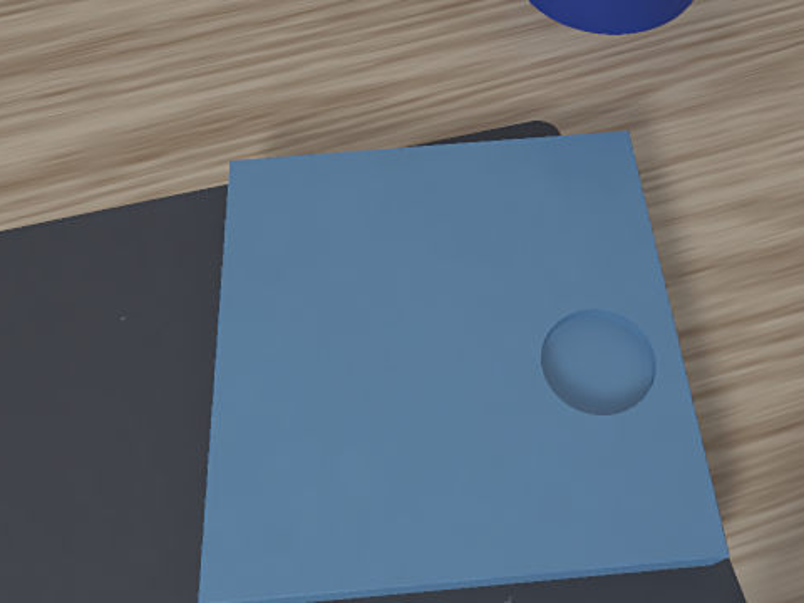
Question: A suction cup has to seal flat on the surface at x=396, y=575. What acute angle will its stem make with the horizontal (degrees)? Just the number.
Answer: 90

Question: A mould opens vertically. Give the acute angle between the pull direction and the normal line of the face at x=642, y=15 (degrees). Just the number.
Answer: 89

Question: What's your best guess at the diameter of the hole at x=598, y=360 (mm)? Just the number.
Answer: 38

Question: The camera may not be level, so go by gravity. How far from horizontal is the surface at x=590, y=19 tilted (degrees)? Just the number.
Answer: 89

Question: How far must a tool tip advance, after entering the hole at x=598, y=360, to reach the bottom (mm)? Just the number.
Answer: 6

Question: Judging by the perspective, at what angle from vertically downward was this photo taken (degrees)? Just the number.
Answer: 27

